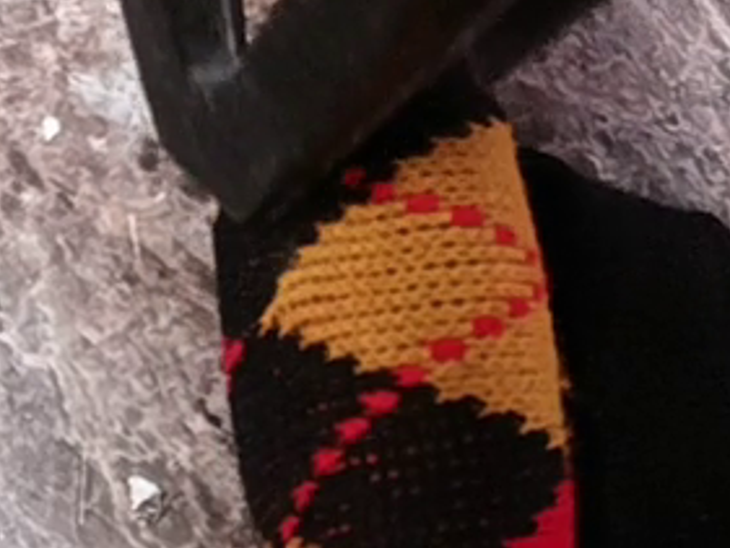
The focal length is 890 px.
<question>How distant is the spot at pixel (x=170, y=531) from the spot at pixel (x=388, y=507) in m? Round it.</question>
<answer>Somewhere around 0.04 m.</answer>
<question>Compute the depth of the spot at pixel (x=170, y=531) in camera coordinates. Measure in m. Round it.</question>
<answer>Depth: 0.10 m.</answer>
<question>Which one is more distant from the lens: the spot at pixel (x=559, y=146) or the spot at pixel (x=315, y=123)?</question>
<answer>I'd go with the spot at pixel (x=559, y=146).</answer>
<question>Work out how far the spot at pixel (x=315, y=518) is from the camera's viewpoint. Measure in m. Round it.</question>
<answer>0.07 m.</answer>
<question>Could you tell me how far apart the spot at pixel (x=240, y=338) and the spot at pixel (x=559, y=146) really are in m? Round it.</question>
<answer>I get 0.06 m.</answer>
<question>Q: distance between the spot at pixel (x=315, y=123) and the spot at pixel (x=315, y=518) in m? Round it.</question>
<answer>Just about 0.03 m.</answer>
